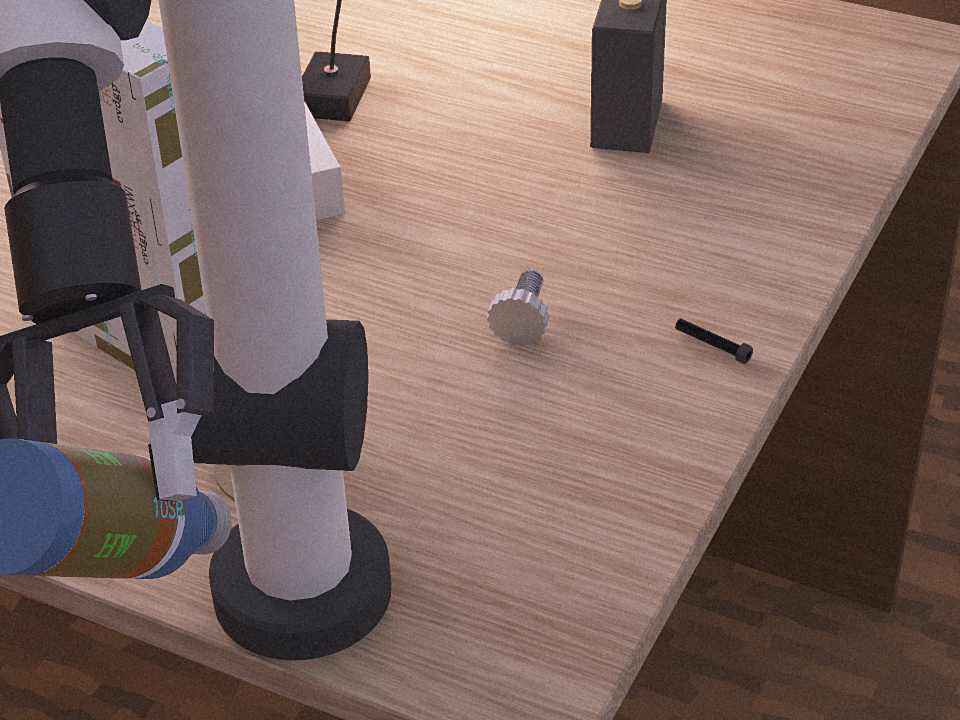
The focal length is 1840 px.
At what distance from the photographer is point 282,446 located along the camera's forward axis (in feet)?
3.669

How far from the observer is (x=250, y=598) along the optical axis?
4.025 feet

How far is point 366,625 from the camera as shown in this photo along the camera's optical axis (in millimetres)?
1235

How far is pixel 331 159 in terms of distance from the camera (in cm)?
159.2

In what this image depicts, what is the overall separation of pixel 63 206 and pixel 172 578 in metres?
0.526

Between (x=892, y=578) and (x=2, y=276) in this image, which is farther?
(x=892, y=578)

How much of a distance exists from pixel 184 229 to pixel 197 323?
1.775ft

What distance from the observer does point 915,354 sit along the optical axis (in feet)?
6.900

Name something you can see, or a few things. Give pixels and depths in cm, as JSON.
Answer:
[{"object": "bolt", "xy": [716, 341], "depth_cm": 145.4}]

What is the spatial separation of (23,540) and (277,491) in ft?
1.399

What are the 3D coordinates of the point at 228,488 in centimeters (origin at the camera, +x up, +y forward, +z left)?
(-9.4, 135.2, 18.4)

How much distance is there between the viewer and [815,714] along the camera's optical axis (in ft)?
7.388

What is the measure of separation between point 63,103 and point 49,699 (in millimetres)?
1605

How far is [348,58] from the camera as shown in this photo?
5.781 feet

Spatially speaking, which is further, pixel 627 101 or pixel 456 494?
pixel 627 101

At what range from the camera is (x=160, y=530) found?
0.798 meters

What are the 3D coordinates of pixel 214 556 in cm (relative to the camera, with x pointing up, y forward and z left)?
(-13.4, 125.9, 18.1)

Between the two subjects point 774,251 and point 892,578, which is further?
point 892,578
